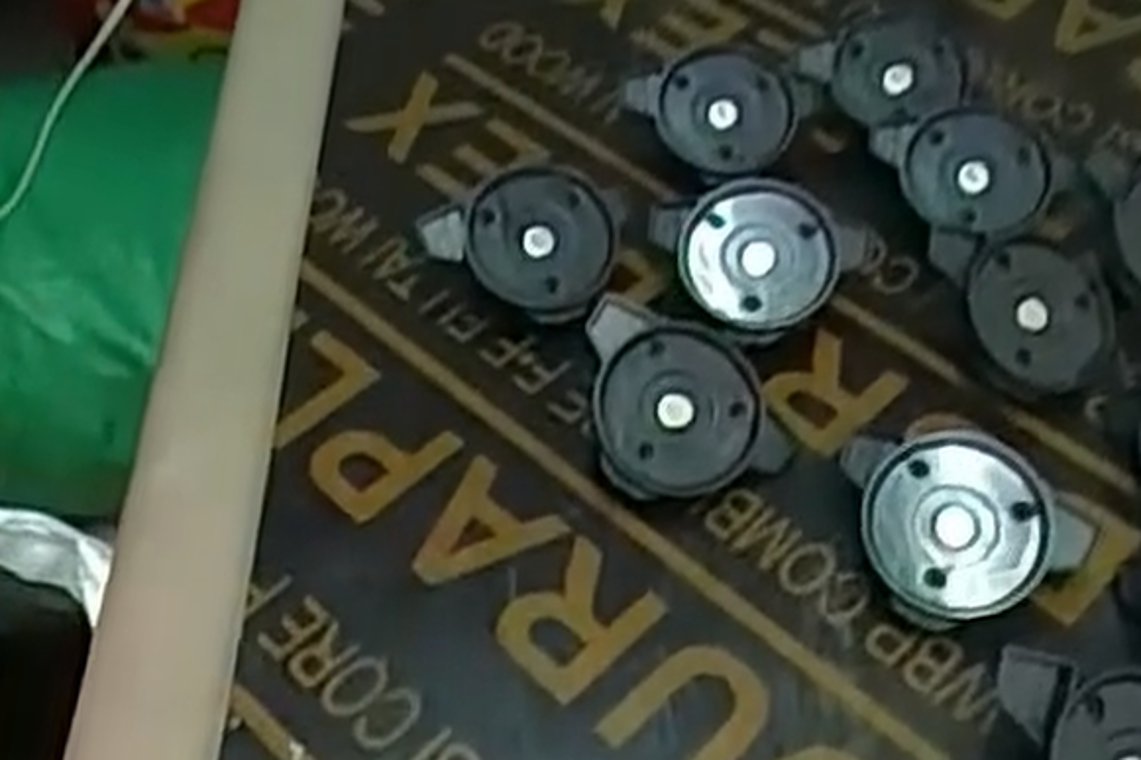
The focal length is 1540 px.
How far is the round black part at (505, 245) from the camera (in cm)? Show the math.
Edge pixels: (420, 216), (583, 315)
Physical span ≈ 5.3 cm
Span in pixels = √((583 − 420)² + (315 − 216)²) = 191 px
Distance from the camera = focal length × physical span ÷ span in pixels = 1540 × 5.3 ÷ 191 = 42.7 cm
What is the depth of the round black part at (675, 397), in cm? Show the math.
Edge pixels: (596, 443), (790, 443)
Physical span ≈ 5.0 cm
Span in pixels = 790 − 596 = 194 px
Distance from the camera = focal length × physical span ÷ span in pixels = 1540 × 5.0 ÷ 194 = 39.7 cm
